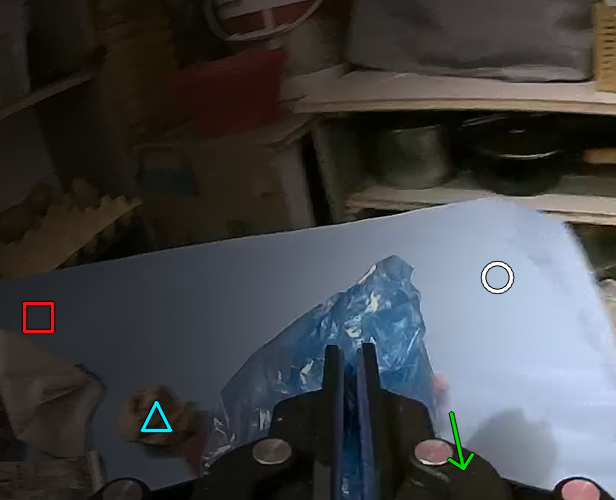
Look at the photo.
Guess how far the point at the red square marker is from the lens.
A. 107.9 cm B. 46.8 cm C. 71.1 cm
B. 46.8 cm
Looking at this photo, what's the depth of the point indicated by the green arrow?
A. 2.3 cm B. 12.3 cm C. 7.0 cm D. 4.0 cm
C. 7.0 cm
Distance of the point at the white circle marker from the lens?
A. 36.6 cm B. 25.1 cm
A. 36.6 cm
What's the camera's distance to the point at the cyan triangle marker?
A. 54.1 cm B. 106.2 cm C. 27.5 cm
C. 27.5 cm
